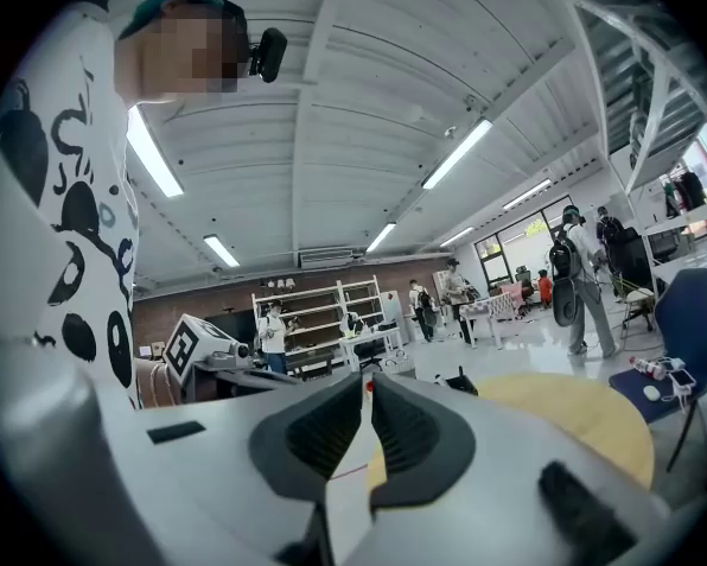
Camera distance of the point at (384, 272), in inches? Approximately 207.8 inches.
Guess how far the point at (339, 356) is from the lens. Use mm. About 4178 millimetres from the camera.
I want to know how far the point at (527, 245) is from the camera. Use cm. I'd estimate 370.5 centimetres.
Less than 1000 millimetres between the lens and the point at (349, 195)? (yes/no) no
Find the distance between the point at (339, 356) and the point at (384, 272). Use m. Approximately 2.703 metres.
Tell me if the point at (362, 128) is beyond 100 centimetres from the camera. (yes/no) yes
